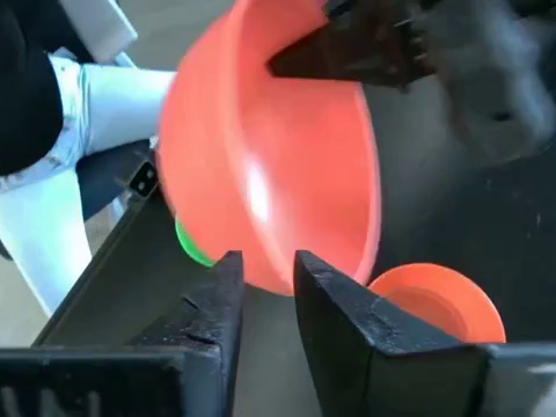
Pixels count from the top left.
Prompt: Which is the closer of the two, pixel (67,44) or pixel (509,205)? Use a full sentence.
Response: Comparing pixel (67,44) and pixel (509,205), the smaller distance from the camera belongs to pixel (509,205).

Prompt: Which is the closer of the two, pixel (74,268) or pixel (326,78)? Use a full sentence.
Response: Comparing pixel (74,268) and pixel (326,78), the smaller distance from the camera belongs to pixel (326,78).

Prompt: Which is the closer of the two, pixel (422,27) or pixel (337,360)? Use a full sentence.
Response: Comparing pixel (422,27) and pixel (337,360), the smaller distance from the camera belongs to pixel (337,360).

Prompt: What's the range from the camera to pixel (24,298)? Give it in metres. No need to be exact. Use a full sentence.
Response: Pixel (24,298) sits 1.26 m from the camera.

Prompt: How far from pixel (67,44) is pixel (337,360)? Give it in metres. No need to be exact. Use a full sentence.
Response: The distance separating pixel (337,360) and pixel (67,44) is roughly 0.81 m.

